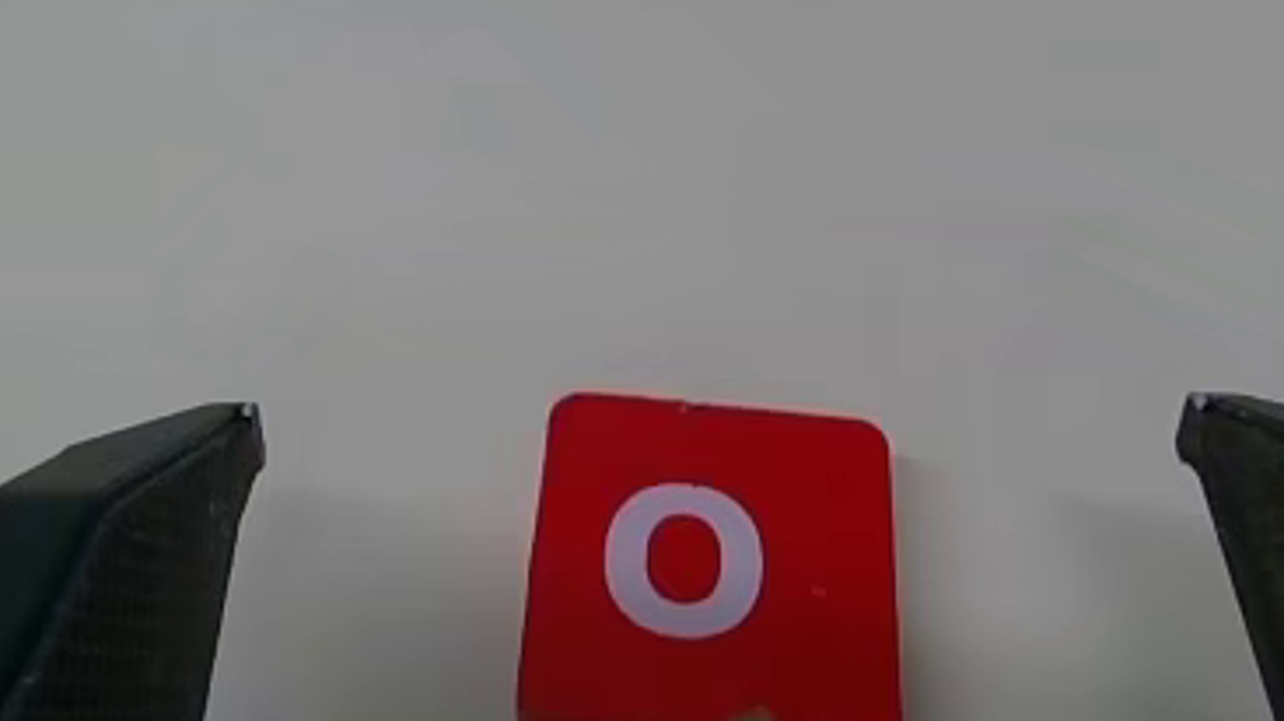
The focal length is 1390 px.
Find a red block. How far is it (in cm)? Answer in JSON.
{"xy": [715, 547], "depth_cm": 11.8}
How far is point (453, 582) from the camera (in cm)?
12.6
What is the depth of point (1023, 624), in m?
0.13
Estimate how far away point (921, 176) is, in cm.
16.0
